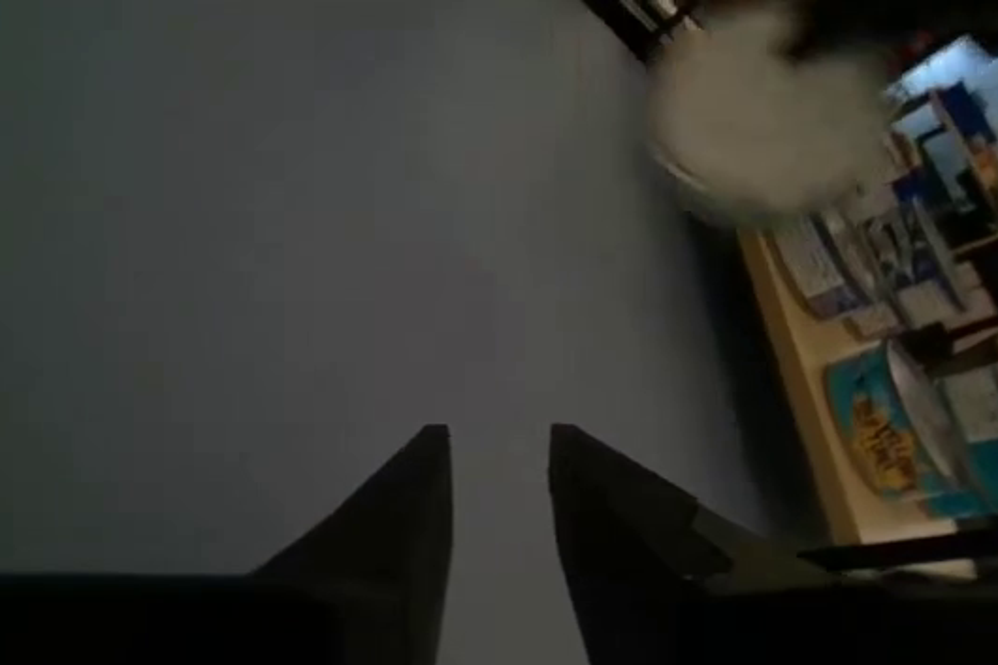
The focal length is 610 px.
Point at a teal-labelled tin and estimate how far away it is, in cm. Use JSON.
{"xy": [901, 436], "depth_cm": 30.4}
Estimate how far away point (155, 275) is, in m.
0.156
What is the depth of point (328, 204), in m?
0.205
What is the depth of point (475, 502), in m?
0.199
